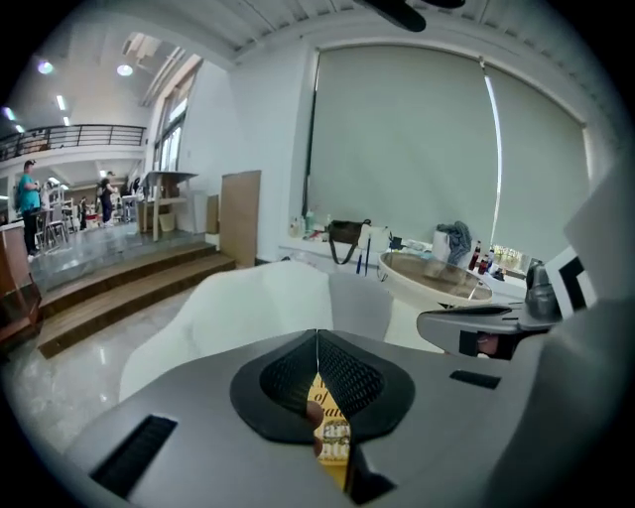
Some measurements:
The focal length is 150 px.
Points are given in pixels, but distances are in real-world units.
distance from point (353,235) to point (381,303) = 0.81 m.
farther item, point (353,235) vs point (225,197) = Point (225,197).
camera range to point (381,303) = 0.49 m.
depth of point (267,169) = 1.22 m.
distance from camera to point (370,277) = 1.12 m.
